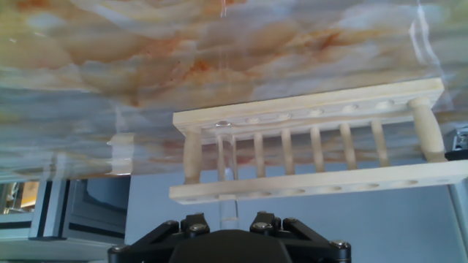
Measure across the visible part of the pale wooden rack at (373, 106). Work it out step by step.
True span ≈ 21.4 cm
Opposite edges: (183, 156), (439, 131)
Span in the image = √((439 − 183)² + (156 − 131)²) = 257 px
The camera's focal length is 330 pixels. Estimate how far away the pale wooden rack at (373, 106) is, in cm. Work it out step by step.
Depth = focal length × true span / span in the image = 330 × 21.4 / 257 = 27.5 cm
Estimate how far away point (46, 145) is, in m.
0.375
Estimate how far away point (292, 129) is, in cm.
32.7
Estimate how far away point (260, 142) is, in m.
0.330
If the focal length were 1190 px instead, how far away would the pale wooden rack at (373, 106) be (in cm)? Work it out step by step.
Depth = focal length × true span / span in the image = 1190 × 21.4 / 257 = 99.1 cm
